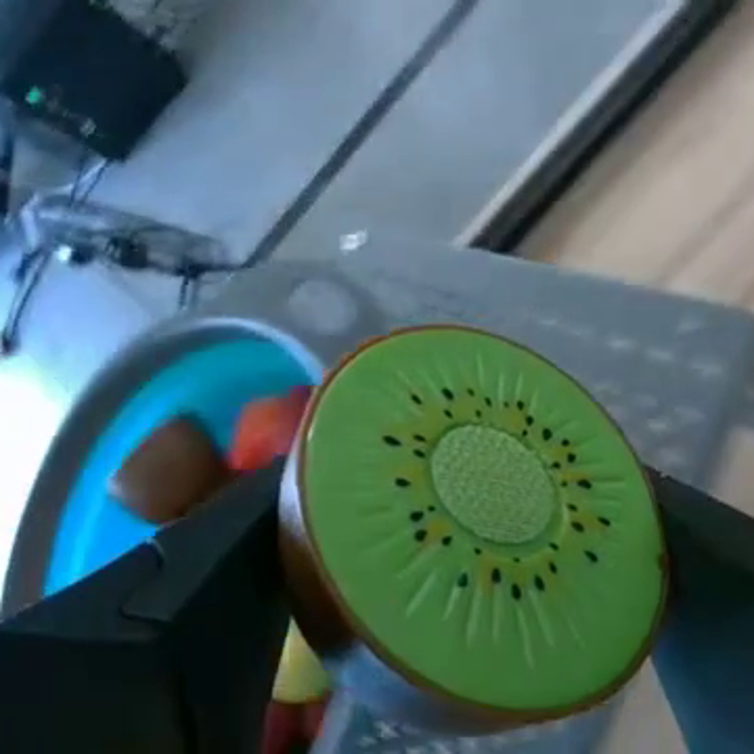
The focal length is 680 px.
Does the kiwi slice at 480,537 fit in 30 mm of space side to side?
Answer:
No.
